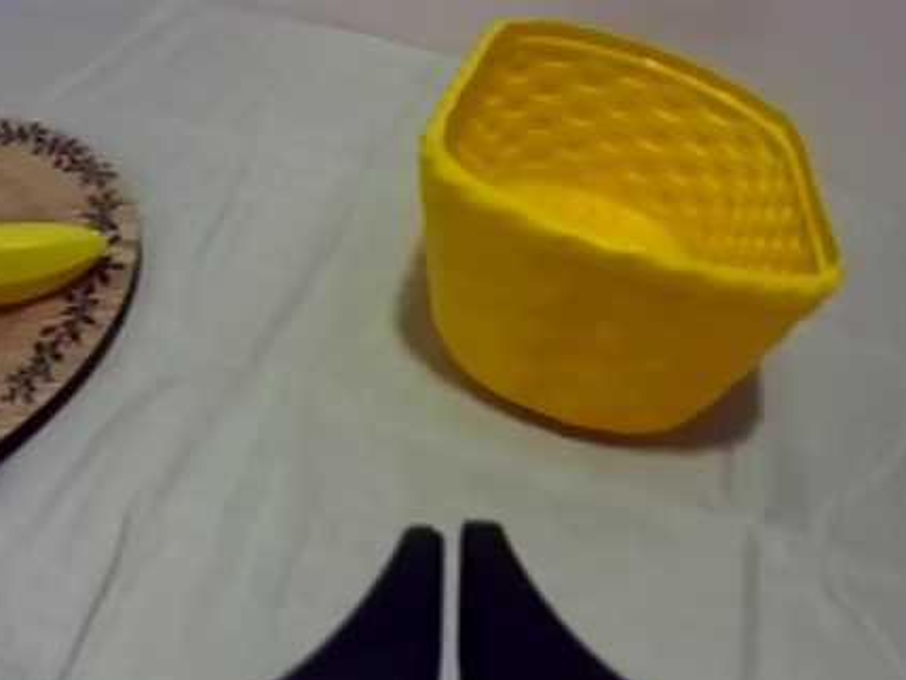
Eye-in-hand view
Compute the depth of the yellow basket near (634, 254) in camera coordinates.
Estimated at 10.8 inches.
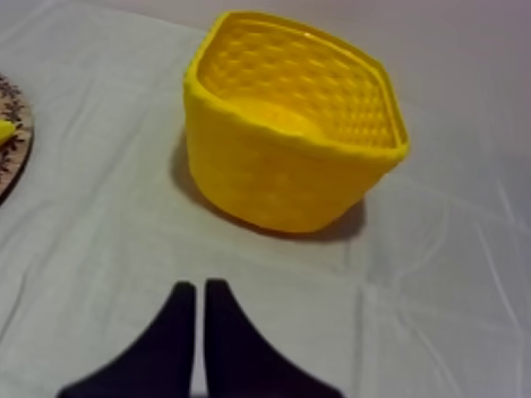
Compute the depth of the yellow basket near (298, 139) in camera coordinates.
Estimated at 10.9 inches.
